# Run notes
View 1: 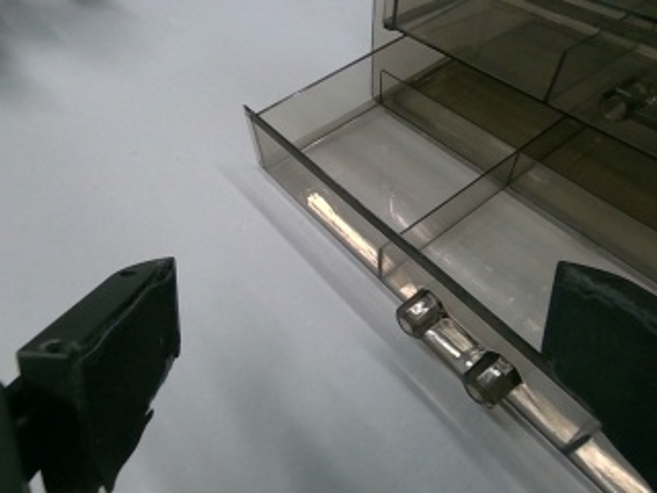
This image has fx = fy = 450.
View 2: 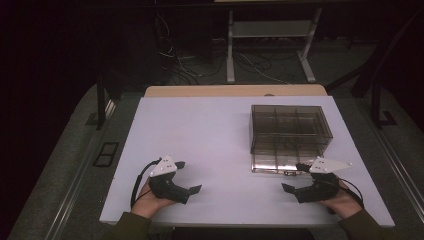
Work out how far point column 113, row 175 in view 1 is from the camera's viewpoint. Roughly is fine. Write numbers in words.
Twenty centimetres.
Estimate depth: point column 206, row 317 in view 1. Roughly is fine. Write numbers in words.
Fifteen centimetres.
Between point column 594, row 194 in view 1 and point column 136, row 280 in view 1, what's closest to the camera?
Point column 136, row 280 in view 1.
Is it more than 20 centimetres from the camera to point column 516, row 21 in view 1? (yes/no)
No.
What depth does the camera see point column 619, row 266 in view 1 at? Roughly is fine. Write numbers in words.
Fifteen centimetres.
